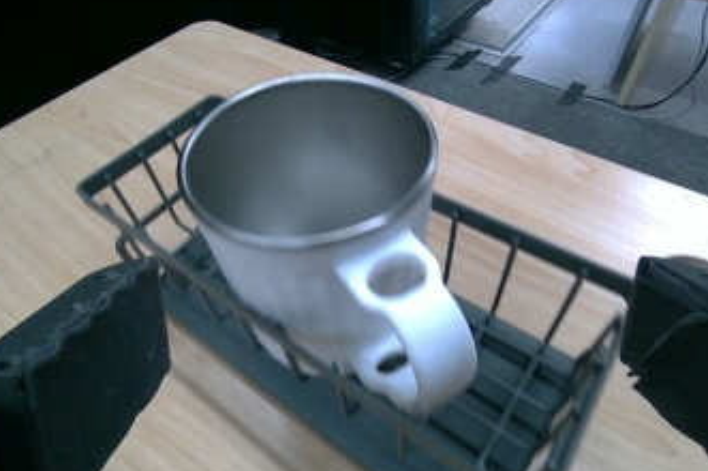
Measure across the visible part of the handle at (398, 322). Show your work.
True size ~ 5.1 cm
Opposite edges: (364, 255), (440, 406)
Apparent size = sqrt((440 - 364)**2 + (406 - 255)**2) = 169 px
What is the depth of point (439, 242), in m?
0.313
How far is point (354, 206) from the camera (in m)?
0.202
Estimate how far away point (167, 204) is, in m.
0.266
